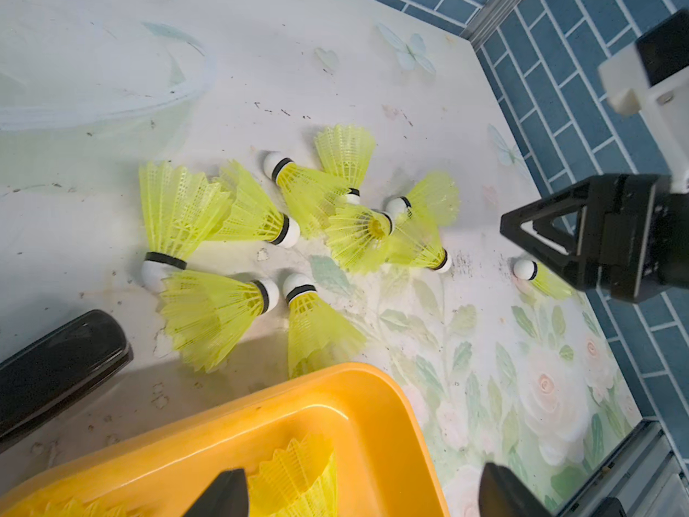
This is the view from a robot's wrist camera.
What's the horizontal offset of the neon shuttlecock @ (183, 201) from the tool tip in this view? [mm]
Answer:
121 mm to the left.
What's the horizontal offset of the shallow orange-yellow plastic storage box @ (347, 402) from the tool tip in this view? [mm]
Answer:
12 mm to the left.
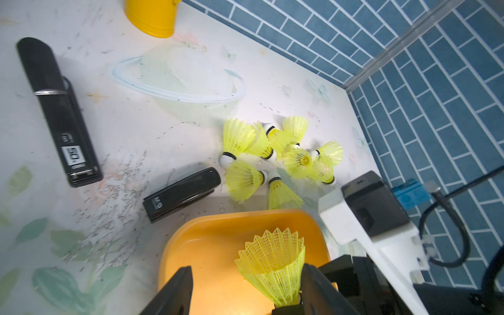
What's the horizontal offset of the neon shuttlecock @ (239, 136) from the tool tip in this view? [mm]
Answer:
13 mm to the left.
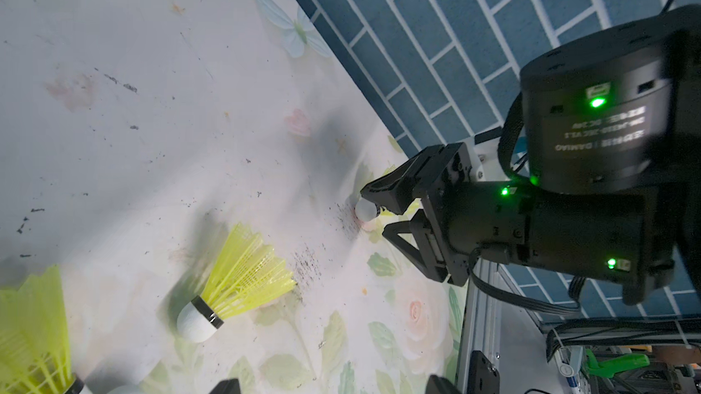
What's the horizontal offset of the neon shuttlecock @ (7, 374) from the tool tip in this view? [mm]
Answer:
141 mm to the left.
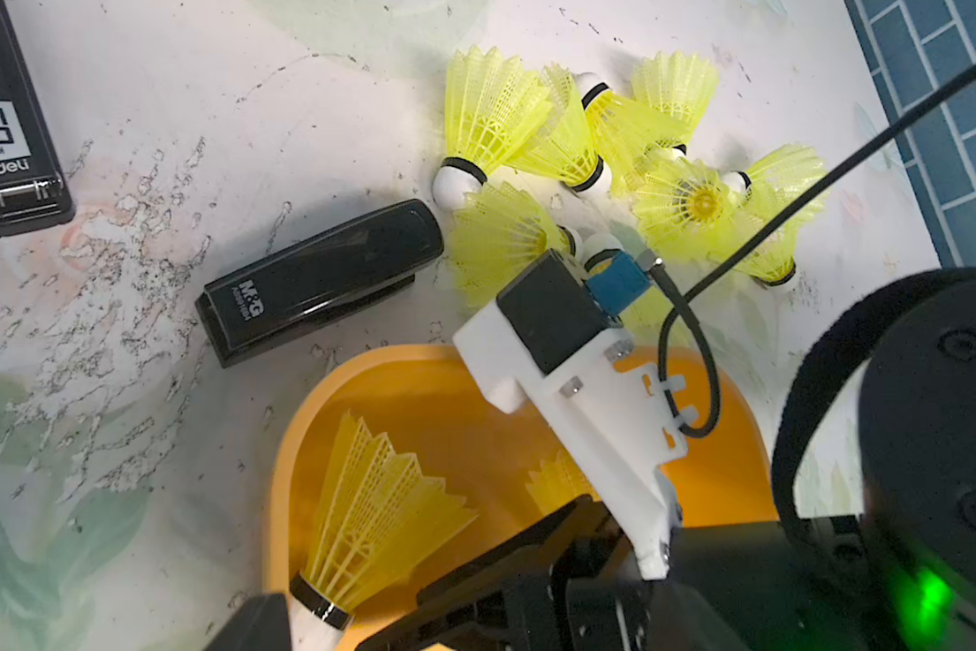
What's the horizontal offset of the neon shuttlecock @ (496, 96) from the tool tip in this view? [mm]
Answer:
15 mm to the right.
